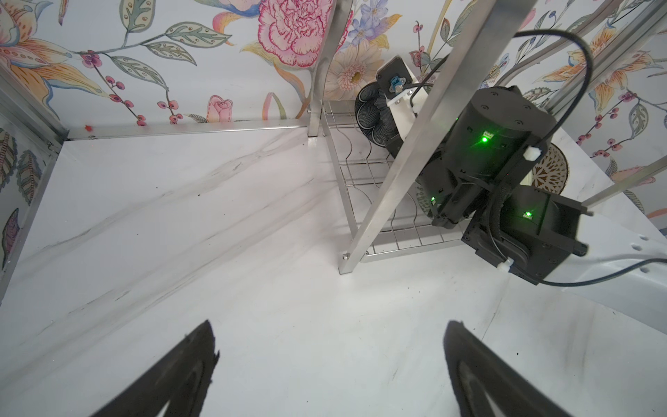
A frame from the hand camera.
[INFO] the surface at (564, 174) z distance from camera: 34.7 centimetres
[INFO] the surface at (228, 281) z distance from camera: 32.2 centimetres
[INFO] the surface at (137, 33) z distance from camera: 34.1 centimetres
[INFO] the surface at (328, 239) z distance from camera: 37.4 centimetres
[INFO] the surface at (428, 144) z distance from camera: 14.2 centimetres
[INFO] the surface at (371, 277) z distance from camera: 35.5 centimetres
